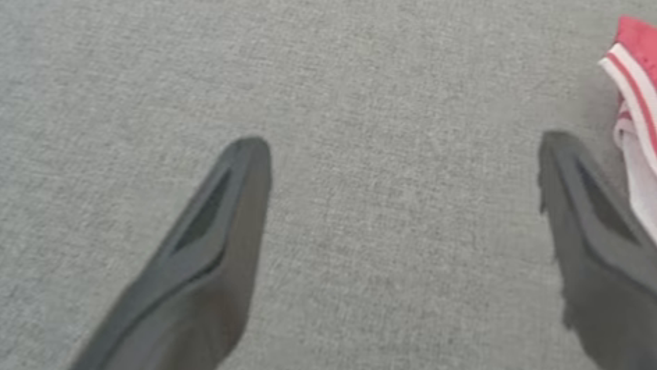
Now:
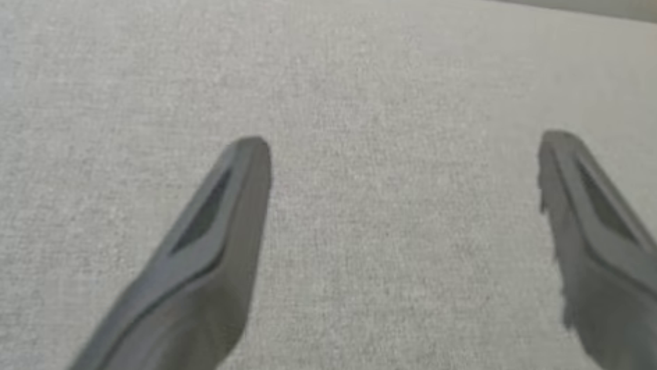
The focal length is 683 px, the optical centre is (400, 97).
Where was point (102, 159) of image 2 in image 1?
out of view
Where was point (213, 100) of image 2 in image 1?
out of view
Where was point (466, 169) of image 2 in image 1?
out of view
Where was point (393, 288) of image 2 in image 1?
out of view
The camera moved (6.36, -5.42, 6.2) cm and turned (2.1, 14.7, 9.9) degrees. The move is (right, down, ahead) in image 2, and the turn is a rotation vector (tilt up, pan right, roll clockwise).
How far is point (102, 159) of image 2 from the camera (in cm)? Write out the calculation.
Same point in image 1: out of view, so can't triangulate
Depth by eye ≈ 24.2 cm
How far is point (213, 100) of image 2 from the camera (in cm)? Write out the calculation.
Same point in image 1: out of view, so can't triangulate
Depth by eye ≈ 28.2 cm
